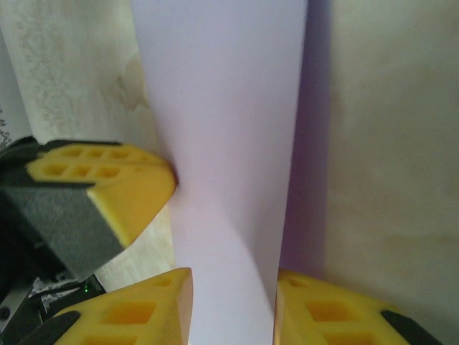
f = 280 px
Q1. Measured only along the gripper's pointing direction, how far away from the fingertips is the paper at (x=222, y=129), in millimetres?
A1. 37 mm ahead.

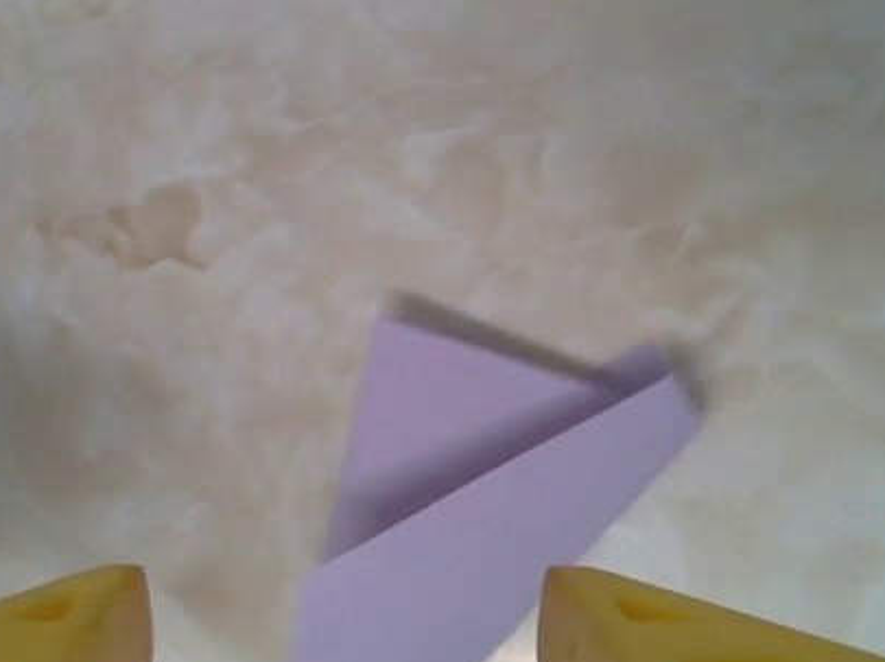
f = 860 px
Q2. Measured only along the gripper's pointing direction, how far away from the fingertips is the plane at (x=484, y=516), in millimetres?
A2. 90 mm ahead.

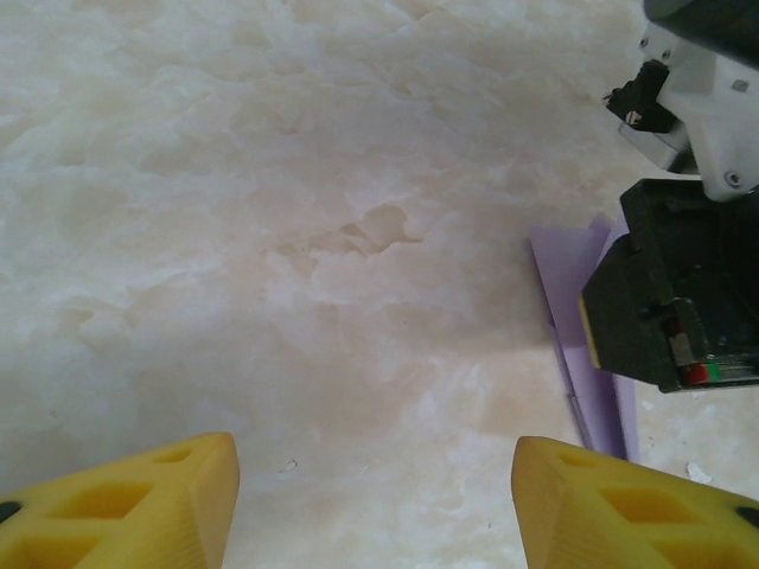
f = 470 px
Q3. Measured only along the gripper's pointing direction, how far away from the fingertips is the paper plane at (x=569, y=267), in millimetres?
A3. 190 mm ahead.

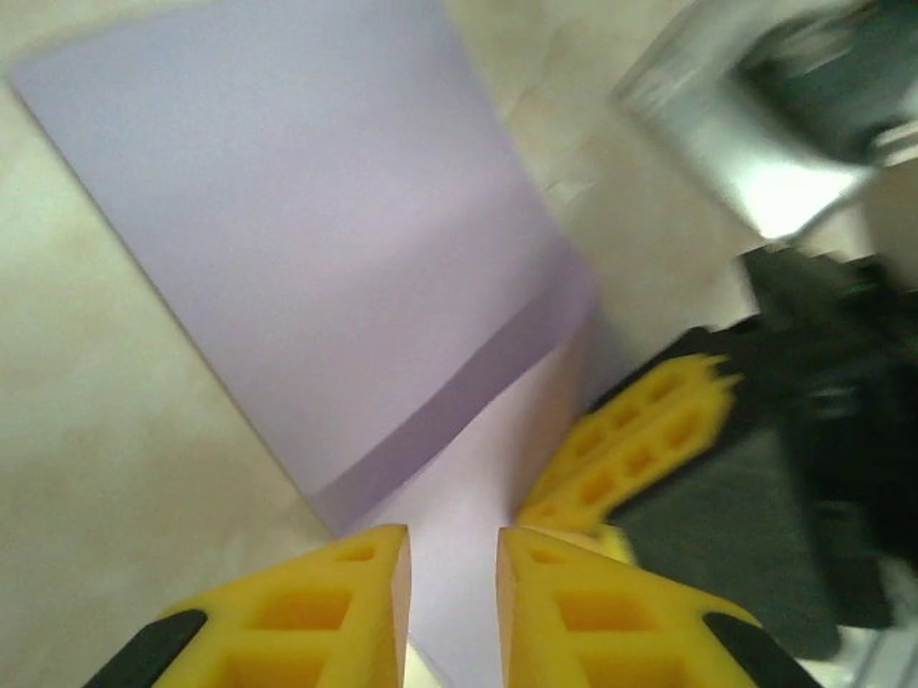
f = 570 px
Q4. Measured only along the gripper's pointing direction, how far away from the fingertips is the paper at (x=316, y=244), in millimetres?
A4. 55 mm ahead.

